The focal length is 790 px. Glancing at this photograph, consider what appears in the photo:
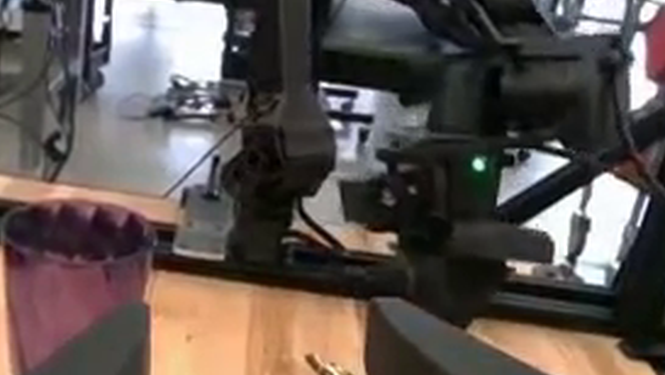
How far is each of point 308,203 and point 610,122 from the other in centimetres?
39.0

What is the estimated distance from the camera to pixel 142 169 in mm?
3129

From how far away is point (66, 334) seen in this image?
1.396ft

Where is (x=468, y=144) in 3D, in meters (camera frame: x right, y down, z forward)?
(0.088, -0.028, 0.553)

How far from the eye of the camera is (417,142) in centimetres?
55.6

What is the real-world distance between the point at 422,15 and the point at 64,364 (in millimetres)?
524

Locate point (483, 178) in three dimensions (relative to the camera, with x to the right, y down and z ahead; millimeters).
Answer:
(98, -5, 557)

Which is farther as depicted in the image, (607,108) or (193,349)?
(193,349)

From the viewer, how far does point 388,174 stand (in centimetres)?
55.4

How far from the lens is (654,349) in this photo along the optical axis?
784mm

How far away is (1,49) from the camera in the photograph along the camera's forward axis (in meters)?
3.121

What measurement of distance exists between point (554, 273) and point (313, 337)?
1.009 ft

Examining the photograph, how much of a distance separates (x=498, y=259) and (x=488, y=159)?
7.1cm

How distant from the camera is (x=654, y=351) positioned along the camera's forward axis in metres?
0.784

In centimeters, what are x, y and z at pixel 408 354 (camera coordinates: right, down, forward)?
(0.8, 1.9, 9.2)

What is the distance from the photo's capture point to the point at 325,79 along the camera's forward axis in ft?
3.199

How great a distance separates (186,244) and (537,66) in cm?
38.0

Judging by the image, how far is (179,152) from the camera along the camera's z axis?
3407 mm

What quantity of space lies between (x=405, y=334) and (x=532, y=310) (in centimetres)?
73.2
